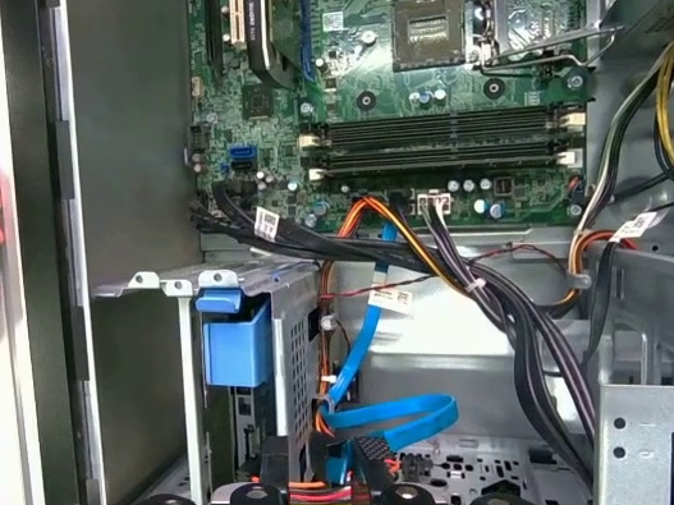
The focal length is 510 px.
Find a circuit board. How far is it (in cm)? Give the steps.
Pixel: (388, 56)
Opposite edges: (192, 92), (587, 92)
Apparent size = 587 − 192 = 395 px
Real size ≈ 24.3 cm
Depth = focal length × real size ÷ apparent size = 510 × 24.3 ÷ 395 = 31.4 cm
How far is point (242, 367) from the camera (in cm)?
20.5
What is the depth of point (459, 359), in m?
0.336
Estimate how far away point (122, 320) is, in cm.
26.8
